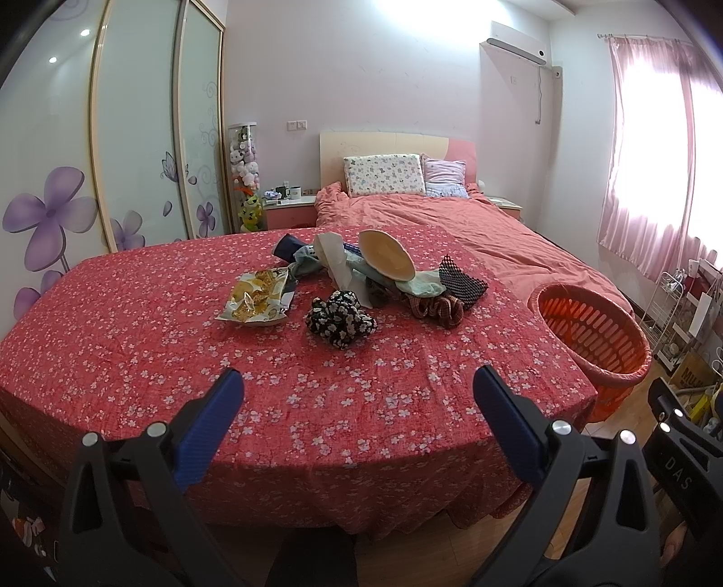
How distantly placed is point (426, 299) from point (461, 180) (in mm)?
2342

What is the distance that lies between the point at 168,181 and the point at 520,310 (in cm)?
178.1

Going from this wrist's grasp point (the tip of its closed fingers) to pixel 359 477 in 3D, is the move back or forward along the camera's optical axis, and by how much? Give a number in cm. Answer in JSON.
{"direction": "forward", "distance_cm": 7.5}

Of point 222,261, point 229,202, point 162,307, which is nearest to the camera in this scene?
point 162,307

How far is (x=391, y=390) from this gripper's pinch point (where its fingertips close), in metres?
0.15

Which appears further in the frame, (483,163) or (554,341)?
(483,163)

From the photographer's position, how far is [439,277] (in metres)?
0.38

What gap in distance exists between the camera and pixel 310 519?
245 millimetres

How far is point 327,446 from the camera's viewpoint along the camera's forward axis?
8.19 inches

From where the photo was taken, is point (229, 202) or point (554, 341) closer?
point (554, 341)

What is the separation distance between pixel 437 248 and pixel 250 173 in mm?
2049

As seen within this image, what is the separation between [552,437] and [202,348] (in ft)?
1.15

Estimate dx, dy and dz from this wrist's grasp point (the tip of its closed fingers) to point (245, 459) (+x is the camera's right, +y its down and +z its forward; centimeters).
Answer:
(-9.6, 10.2, 5.8)

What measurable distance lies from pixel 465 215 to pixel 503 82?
185.0 centimetres

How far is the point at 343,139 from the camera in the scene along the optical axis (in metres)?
2.12

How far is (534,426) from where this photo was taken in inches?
2.68

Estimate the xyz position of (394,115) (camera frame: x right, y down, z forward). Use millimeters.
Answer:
(308, -1632, 2119)

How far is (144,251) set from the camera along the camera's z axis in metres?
0.59

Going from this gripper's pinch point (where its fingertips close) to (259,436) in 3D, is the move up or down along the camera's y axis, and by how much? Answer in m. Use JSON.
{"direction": "down", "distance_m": 0.089}

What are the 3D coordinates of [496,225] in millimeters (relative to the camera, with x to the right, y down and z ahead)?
(896, -463, 1634)

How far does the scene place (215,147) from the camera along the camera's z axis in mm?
1867

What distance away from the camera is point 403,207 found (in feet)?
6.29

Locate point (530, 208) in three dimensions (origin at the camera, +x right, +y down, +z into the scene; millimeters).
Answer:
(2045, -1049, 2777)

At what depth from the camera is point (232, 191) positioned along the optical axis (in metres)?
2.21

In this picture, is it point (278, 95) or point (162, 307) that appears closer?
point (162, 307)

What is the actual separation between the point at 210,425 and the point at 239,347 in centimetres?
24.9

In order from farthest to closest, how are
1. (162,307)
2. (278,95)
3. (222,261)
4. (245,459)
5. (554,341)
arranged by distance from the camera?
1. (278,95)
2. (222,261)
3. (162,307)
4. (554,341)
5. (245,459)
